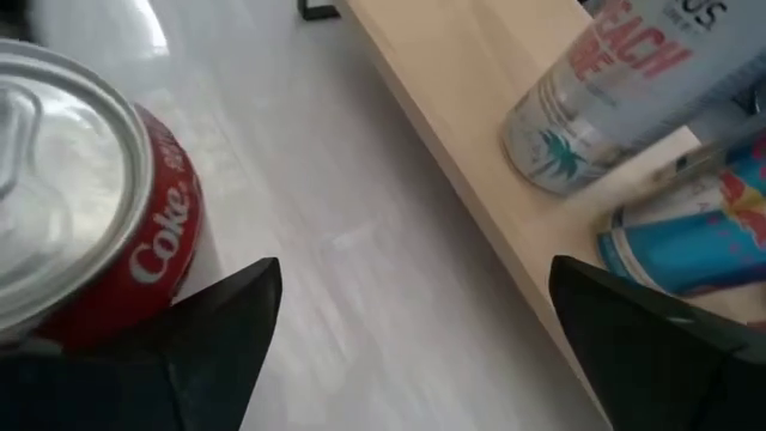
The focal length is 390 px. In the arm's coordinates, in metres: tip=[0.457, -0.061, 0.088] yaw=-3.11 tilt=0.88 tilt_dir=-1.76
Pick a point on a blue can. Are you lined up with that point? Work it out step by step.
Blue can: pixel (688, 234)
Going straight down, the gripper lands at: (354, 339)
Offset right in the picture ≈ 0.121 m
Offset up in the picture ≈ 0.032 m
Picture right, in the arm's axes = (cos(yaw), sin(yaw)) = (cos(-3.11), sin(-3.11)) = (-1.000, -0.032)
Picture up, in the arm's axes = (-sin(yaw), cos(yaw)) = (0.032, -1.000)
Move = offset right · picture right + offset up · picture up = 0.121 · (-1.000, -0.032) + 0.032 · (0.032, -1.000) = (-0.120, -0.036) m
Goal = tip + move = (0.457, -0.061) + (-0.120, -0.036) = (0.337, -0.097) m
Distance to move = √((-0.120)² + (-0.036)²) = 0.125 m
Lined up (within 0.02 m)? 0.125 ≥ 0.02, so no
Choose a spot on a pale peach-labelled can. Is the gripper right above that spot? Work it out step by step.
Pale peach-labelled can: pixel (612, 89)
Going straight down, the gripper lands at: (354, 339)
Offset right in the picture ≈ 0.083 m
Offset up in the picture ≈ 0.082 m
Picture right, in the arm's axes = (cos(yaw), sin(yaw)) = (cos(-3.11), sin(-3.11)) = (-1.000, -0.032)
Picture up, in the arm's axes = (-sin(yaw), cos(yaw)) = (0.032, -1.000)
Move = offset right · picture right + offset up · picture up = 0.083 · (-1.000, -0.032) + 0.082 · (0.032, -1.000) = (-0.080, -0.085) m
Goal = tip + move = (0.457, -0.061) + (-0.080, -0.085) = (0.377, -0.146) m
Distance to move = √((-0.080)² + (-0.085)²) = 0.117 m
Lined up (within 0.02 m)? 0.117 ≥ 0.02, so no
